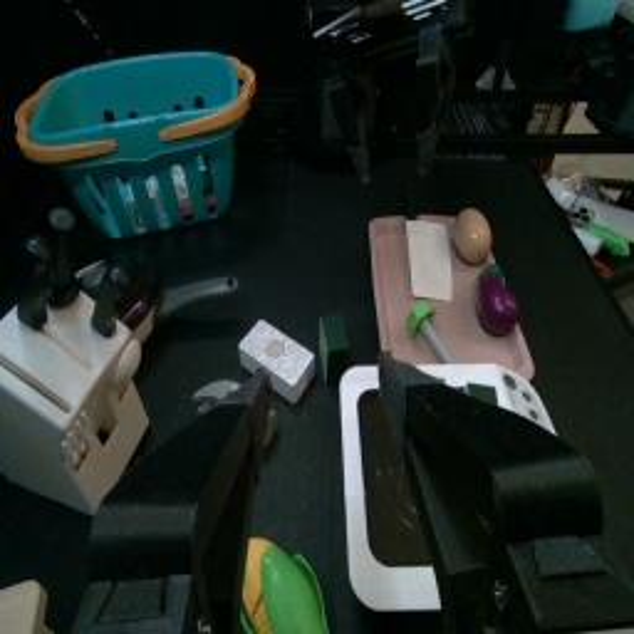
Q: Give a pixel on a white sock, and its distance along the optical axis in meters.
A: not in frame
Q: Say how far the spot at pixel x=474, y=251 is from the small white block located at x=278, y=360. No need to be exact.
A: 0.25 metres
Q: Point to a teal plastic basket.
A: x=139, y=137
